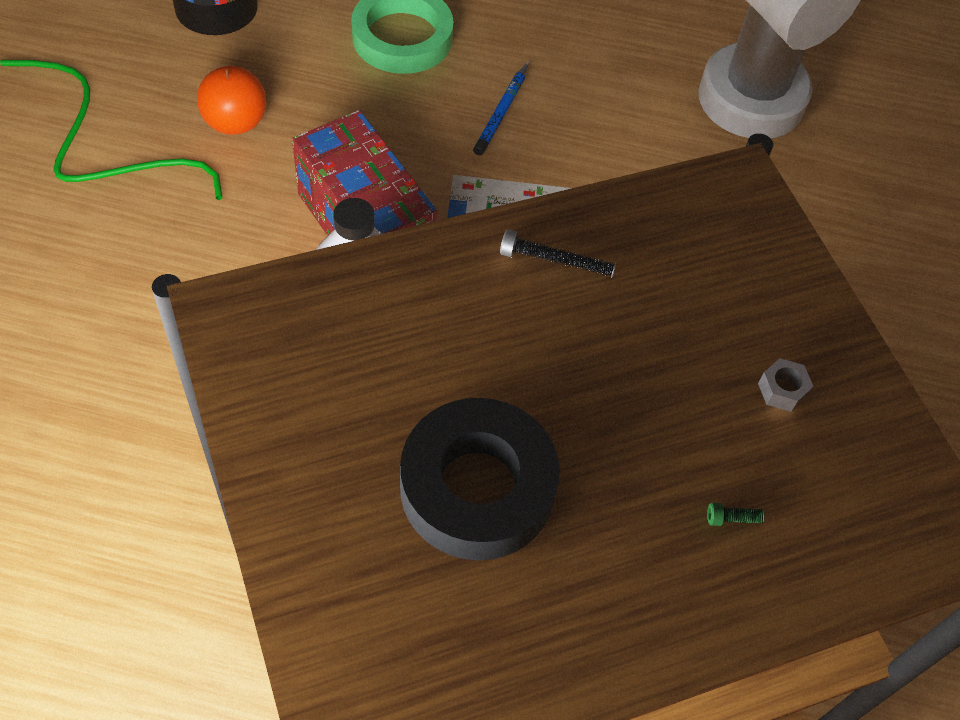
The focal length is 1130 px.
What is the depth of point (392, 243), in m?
0.537
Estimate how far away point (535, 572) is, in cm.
45.5
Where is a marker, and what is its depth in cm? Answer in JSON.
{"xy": [500, 111], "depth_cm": 115.5}
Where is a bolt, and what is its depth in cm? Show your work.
Location: (551, 254)
Opposite edges: (502, 241), (614, 269)
Apparent span = √((614 − 502)² + (269 − 241)²) = 115 px
Real span ≈ 5.4 cm
Depth = focal length × real span ÷ apparent span = 1130 × 5.4 ÷ 115 = 53.1 cm
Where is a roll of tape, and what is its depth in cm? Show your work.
Location: (460, 516)
Opposite edges: (480, 398), (480, 559)
Apparent span = 559 − 398 = 161 px
Real span ≈ 6.7 cm
Depth = focal length × real span ÷ apparent span = 1130 × 6.7 ÷ 161 = 47.0 cm
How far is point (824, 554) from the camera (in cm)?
46.7
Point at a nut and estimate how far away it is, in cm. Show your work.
Location: (789, 375)
Opposite edges: (766, 402), (804, 367)
Apparent span = √((804 − 766)² + (402 − 367)²) = 52 px
Real span ≈ 2.4 cm
Depth = focal length × real span ÷ apparent span = 1130 × 2.4 ÷ 52 = 52.2 cm
